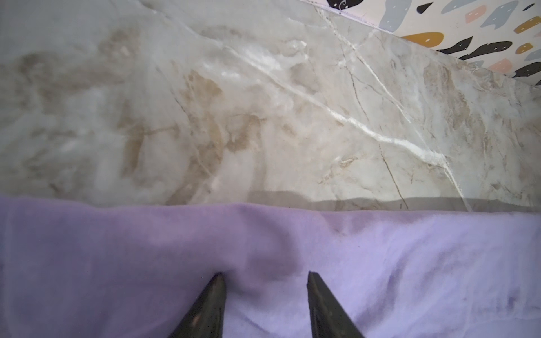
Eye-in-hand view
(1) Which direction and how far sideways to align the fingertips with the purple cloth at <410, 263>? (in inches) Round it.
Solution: 4 right
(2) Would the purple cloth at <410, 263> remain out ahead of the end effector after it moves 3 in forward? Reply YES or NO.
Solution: NO
